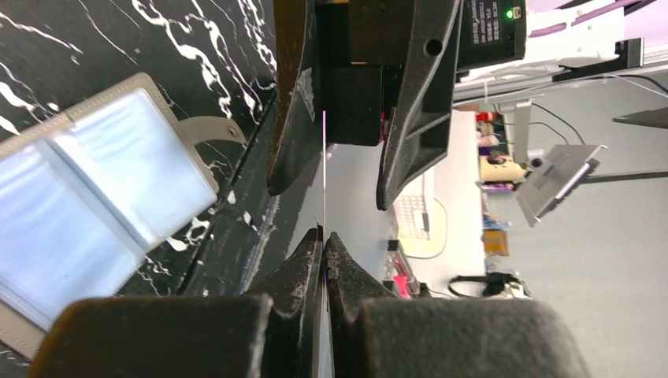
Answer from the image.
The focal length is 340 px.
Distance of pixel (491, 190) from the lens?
approximately 2.75 m
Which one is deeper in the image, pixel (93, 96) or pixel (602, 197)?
pixel (602, 197)
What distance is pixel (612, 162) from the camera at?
approximately 2.61 m
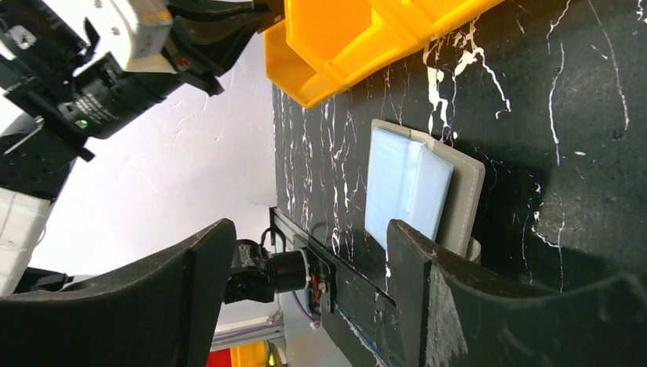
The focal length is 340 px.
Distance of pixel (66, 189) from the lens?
approximately 0.69 m
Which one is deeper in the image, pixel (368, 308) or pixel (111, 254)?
pixel (111, 254)
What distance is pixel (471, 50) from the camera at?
approximately 0.20 m
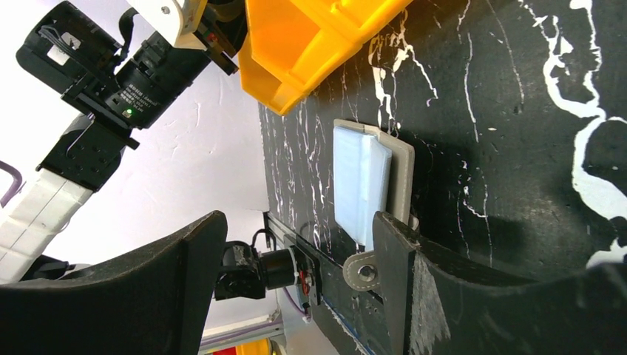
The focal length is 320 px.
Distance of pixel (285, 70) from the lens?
approximately 0.30 m
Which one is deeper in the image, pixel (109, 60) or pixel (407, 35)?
pixel (109, 60)
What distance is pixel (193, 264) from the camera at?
approximately 0.11 m
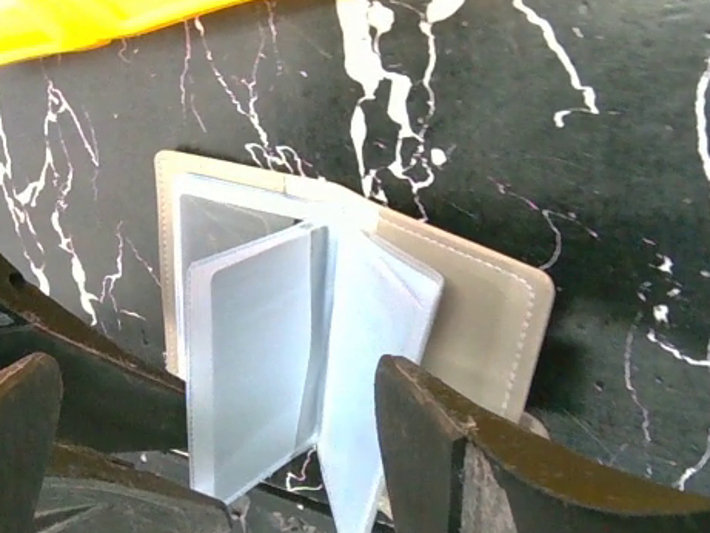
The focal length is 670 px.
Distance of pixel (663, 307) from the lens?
approximately 0.19 m
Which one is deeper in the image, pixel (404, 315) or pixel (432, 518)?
pixel (404, 315)
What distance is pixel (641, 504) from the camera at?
approximately 0.07 m
